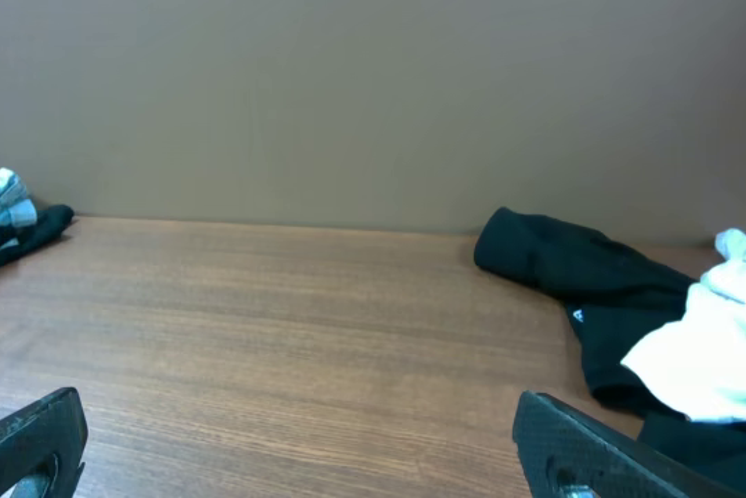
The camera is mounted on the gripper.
Input: am i left of the black garment near (x=622, y=292)
Options: No | Yes
Output: Yes
Input: What's the range from the camera to the black garment near (x=622, y=292)?
Options: 133.5 centimeters | 39.5 centimeters | 72.7 centimeters | 21.5 centimeters
Output: 39.5 centimeters
